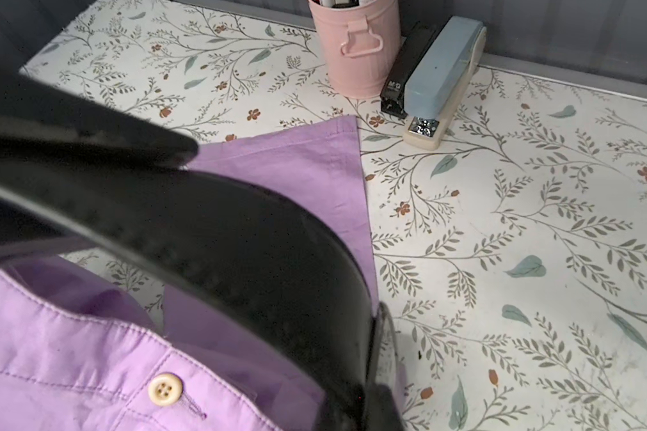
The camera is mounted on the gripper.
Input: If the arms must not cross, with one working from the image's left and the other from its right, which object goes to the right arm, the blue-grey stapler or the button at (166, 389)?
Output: the blue-grey stapler
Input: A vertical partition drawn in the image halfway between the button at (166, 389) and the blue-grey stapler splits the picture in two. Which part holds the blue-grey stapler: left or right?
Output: right
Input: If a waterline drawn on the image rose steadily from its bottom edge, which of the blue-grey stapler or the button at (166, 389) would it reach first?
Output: the button
